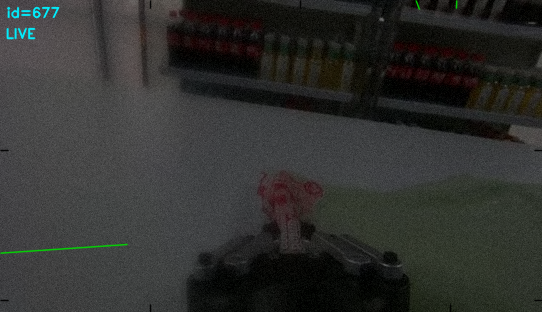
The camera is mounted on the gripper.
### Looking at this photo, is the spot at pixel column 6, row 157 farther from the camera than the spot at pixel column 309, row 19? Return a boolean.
False

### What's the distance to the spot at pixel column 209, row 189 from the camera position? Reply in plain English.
Roughly 29 cm.

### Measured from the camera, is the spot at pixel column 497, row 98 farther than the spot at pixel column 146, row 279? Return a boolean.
True

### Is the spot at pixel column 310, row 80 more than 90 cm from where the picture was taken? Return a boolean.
True

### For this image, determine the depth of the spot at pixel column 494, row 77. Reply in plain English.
I'd estimate 123 cm.

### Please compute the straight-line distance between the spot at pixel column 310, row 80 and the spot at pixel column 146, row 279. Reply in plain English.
It's about 117 cm.

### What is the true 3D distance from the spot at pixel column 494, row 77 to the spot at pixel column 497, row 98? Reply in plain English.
10 cm or so.

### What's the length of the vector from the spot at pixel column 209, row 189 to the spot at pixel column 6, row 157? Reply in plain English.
Around 22 cm, point to point.

